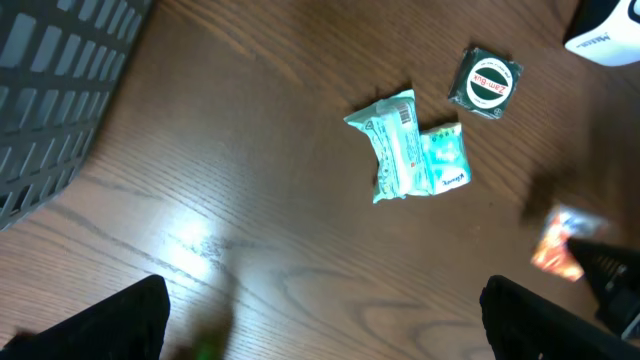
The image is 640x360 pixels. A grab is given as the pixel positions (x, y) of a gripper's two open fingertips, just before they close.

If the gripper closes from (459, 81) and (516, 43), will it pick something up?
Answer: No

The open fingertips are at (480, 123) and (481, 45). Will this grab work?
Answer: Yes

